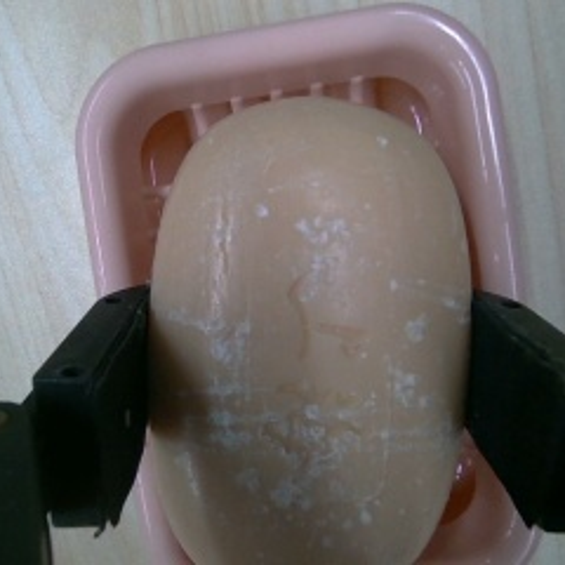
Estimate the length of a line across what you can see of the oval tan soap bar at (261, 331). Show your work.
Actual size ≈ 5.0 cm
Edges: (151, 330), (466, 335)
Apparent size = √((466 - 151)² + (335 - 330)²) = 315 px
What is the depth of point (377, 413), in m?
0.074
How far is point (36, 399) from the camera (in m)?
0.066
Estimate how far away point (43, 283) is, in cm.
13.9
